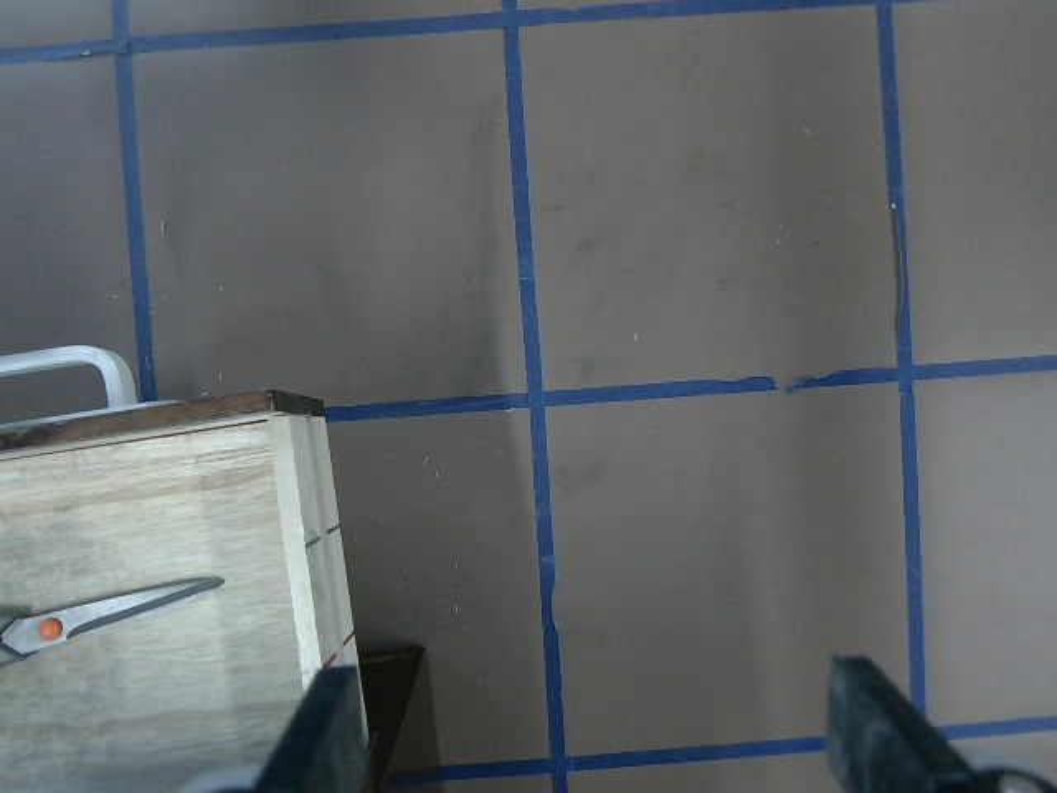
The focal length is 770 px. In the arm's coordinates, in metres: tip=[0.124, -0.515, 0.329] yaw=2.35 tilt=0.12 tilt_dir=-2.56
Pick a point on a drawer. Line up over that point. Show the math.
Drawer: at (314, 494)
Going straight down, the gripper lands at: (543, 499)
Gap right in the image ≈ -0.106 m
Gap up in the image ≈ 0.021 m
Image right, in the arm's axes = (cos(yaw), sin(yaw)) = (cos(2.35), sin(2.35)) = (-0.703, 0.711)
Image up, in the arm's axes = (-sin(yaw), cos(yaw)) = (-0.711, -0.703)
Move = gap right * image right + gap up * image up = -0.106 * (-0.703, 0.711) + 0.021 * (-0.711, -0.703) = (0.060, -0.090) m
New position = tip + move = (0.124, -0.515) + (0.060, -0.090) = (0.184, -0.605) m
Distance to move = sqrt(0.060^2 + (-0.090)^2) = 0.108 m
Lined up already (within 0.02 m)? 0.108 >= 0.02, so no
